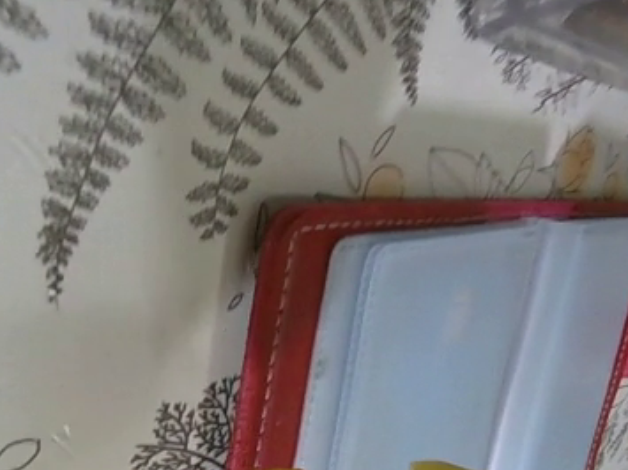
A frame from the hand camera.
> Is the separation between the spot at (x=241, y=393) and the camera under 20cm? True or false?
true
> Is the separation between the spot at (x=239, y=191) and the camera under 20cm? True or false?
true
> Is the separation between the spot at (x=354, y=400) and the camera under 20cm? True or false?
true
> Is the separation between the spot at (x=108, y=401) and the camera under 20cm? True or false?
true
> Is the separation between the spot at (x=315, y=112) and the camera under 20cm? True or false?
true
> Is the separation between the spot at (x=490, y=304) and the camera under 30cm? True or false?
true
